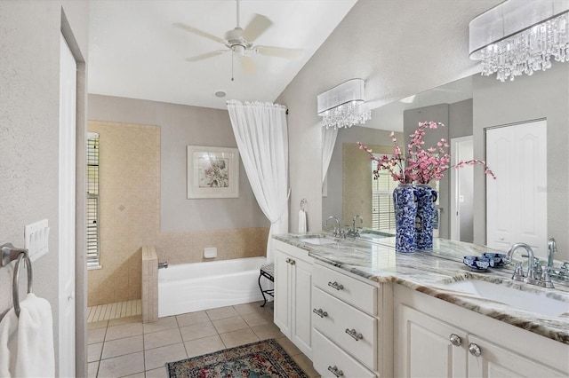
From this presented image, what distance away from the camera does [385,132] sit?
251 cm

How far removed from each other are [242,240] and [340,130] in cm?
230

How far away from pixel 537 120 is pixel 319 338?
1802mm

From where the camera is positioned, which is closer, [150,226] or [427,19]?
[427,19]

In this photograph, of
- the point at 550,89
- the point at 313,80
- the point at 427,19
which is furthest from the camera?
the point at 313,80

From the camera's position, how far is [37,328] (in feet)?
2.36

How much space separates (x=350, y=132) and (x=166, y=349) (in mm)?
2568

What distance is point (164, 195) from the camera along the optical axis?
13.3ft

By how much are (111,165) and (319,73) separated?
2729 millimetres

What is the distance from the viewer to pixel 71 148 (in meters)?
1.78

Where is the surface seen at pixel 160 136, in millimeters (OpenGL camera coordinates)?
(-1633, 696, -4043)

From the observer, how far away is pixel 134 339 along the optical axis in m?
2.90

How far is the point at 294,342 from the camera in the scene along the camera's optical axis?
261 centimetres

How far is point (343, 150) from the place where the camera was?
2.97m

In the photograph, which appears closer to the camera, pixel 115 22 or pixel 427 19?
pixel 427 19

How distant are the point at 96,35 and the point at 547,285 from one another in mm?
3655

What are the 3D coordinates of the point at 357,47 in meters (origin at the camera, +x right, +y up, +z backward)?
(0.66, 1.28, -2.78)

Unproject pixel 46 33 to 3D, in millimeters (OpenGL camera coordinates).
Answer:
(-842, 552, -1087)

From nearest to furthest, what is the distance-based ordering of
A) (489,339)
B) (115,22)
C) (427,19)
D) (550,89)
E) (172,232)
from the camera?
1. (489,339)
2. (550,89)
3. (427,19)
4. (115,22)
5. (172,232)

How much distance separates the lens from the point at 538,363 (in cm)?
100

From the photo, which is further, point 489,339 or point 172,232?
point 172,232

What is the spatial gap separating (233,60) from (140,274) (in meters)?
2.86

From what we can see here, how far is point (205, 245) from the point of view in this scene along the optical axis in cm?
427
